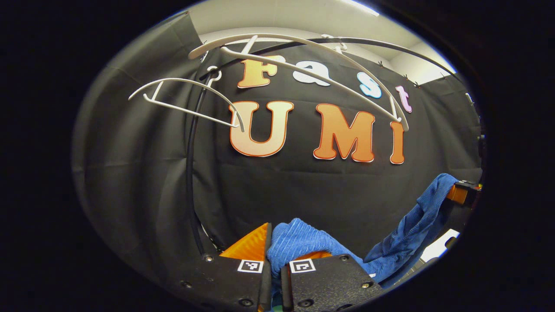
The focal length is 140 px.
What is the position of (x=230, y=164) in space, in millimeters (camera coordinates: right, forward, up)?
(-219, 630, -35)

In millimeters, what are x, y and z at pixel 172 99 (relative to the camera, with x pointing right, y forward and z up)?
(-530, 494, 344)

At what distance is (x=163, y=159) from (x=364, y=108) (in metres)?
1.005

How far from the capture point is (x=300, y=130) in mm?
596

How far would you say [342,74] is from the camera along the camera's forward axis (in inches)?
24.08

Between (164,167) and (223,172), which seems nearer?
(164,167)

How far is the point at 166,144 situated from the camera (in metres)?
0.479

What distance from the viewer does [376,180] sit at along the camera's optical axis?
0.575 metres

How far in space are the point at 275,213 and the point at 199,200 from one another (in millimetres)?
404

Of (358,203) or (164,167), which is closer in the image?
(164,167)

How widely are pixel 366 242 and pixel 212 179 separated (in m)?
1.026

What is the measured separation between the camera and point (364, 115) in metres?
0.568

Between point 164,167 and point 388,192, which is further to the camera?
point 388,192

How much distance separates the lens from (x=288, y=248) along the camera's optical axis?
0.085 metres

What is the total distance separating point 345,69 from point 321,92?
1.122ft

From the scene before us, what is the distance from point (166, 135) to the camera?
47.7 centimetres

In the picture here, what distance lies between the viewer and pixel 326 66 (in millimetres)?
621
